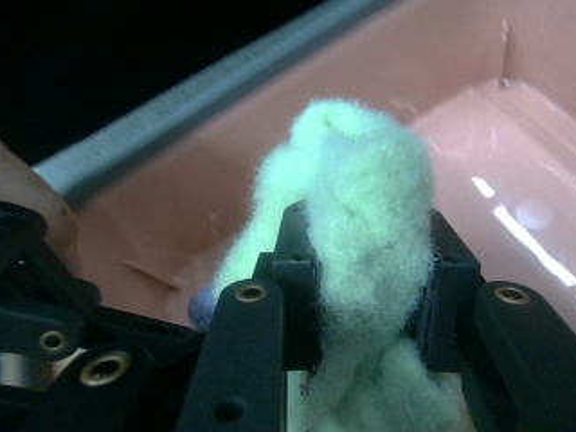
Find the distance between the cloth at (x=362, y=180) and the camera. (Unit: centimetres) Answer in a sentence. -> The cloth at (x=362, y=180) appears at a camera distance of 7.7 cm.
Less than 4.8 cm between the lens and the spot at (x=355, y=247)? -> no
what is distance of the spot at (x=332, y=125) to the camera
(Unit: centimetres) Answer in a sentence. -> The estimated depth of the spot at (x=332, y=125) from the camera is 8.9 cm.
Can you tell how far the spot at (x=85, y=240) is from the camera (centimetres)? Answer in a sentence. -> The camera is separated from the spot at (x=85, y=240) by 19.6 cm.
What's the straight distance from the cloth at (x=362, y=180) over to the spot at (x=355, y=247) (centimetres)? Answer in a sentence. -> The distance separating the cloth at (x=362, y=180) and the spot at (x=355, y=247) is roughly 1.3 cm.
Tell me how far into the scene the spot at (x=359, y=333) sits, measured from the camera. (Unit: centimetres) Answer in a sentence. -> The camera is separated from the spot at (x=359, y=333) by 8.1 cm.
